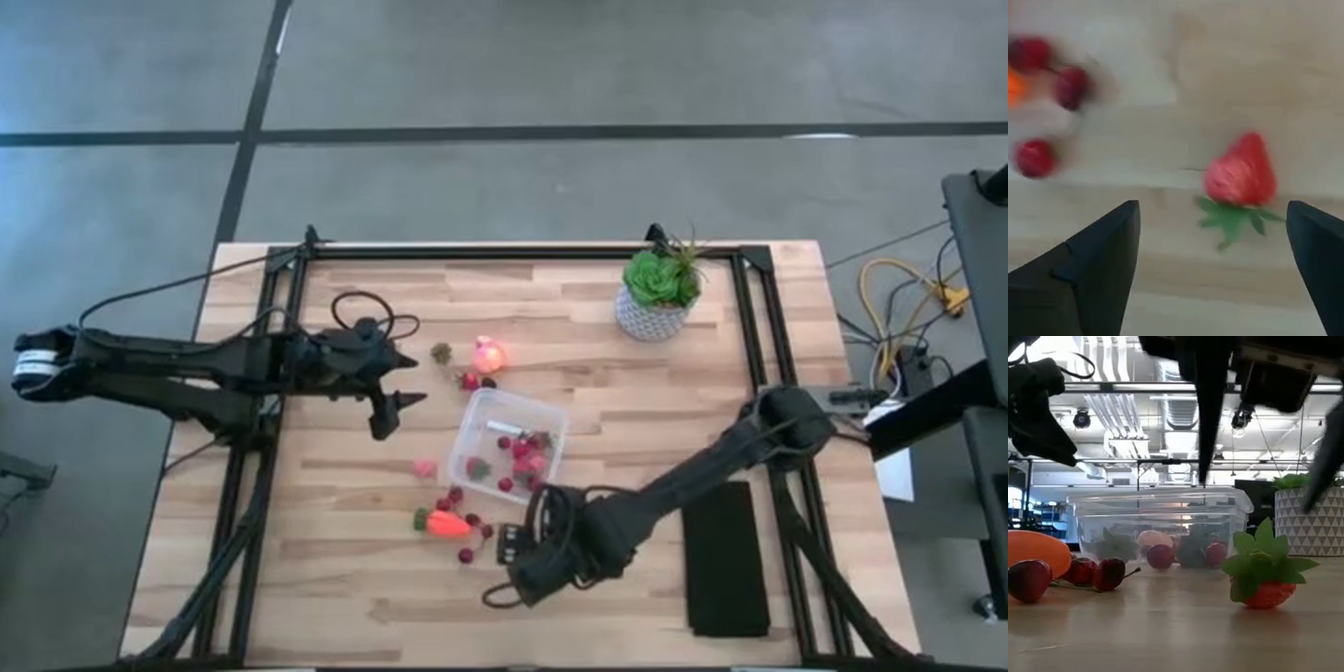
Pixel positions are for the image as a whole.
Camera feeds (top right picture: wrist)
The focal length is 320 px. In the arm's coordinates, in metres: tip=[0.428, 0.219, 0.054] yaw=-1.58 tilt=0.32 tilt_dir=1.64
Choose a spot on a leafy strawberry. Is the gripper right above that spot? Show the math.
Leafy strawberry: pixel (1241, 173)
Spot straight below the gripper: (1240, 177)
Offset right in the picture ≈ 0.000 m
Offset up in the picture ≈ 0.001 m
Picture right, in the arm's axes = (cos(yaw), sin(yaw)) = (cos(-1.58), sin(-1.58)) = (-0.009, -1.000)
Picture up, in the arm's axes = (-sin(yaw), cos(yaw)) = (1.000, -0.009)
Move = offset right × picture right + offset up × picture up = 0.000 × (-0.009, -1.000) + 0.001 × (1.000, -0.009) = (0.001, 0.000) m
Goal = tip + move = (0.428, 0.219) + (0.001, 0.000) = (0.429, 0.219) m
Distance to move = √(0.001² + 0.000²) = 0.001 m
Lined up (within 0.02 m)? 0.001 < 0.02, so yes
